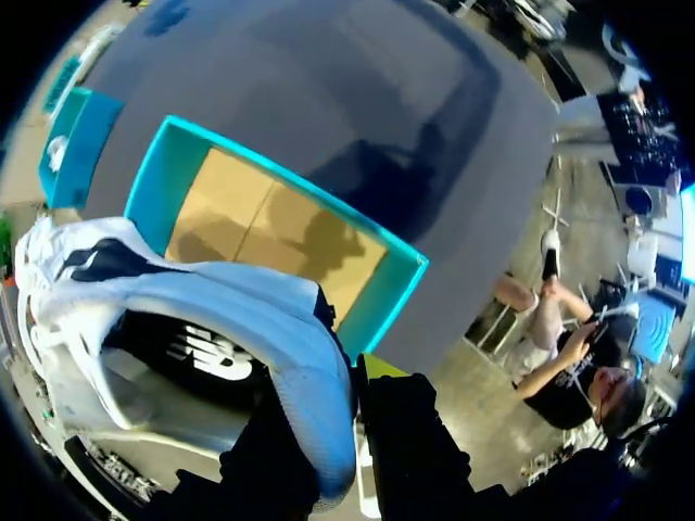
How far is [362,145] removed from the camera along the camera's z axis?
0.335 meters

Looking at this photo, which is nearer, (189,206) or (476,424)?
(189,206)

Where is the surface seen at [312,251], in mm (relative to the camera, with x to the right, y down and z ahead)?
(-53, -23, 359)

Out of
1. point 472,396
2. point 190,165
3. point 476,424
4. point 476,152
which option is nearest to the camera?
point 190,165

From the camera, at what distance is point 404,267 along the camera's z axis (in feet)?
0.890

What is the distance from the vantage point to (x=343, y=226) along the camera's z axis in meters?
0.354

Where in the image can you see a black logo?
[109,262]

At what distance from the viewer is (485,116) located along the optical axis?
330mm

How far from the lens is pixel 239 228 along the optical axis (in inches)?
13.53

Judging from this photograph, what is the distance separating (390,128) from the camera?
0.331 meters

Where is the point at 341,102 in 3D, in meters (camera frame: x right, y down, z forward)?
(-0.007, -0.276, 0.317)

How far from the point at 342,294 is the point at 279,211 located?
0.555ft

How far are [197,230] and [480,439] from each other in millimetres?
3096

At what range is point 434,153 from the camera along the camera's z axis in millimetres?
343

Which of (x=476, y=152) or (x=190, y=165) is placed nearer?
(x=190, y=165)

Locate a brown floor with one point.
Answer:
(252, 212)

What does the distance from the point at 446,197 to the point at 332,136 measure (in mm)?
218

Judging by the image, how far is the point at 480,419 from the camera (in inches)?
64.01

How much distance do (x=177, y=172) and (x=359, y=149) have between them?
0.976 ft
